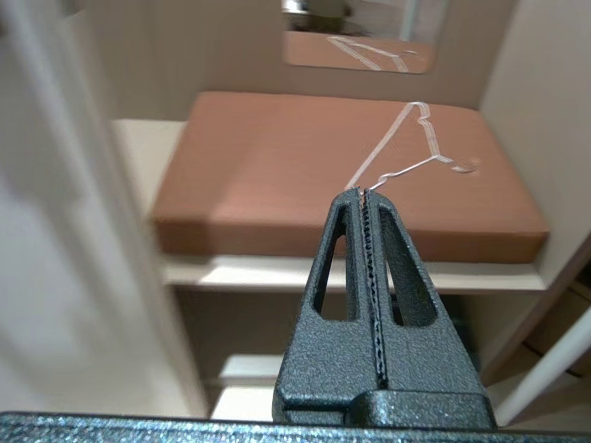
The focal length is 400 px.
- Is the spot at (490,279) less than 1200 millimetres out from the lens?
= Yep.
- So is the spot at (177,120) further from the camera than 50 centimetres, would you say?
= Yep.
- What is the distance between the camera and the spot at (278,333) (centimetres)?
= 100.9
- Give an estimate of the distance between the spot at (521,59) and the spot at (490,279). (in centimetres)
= 46.6
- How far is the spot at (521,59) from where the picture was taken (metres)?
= 0.791
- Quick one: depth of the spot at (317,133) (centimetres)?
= 83.9
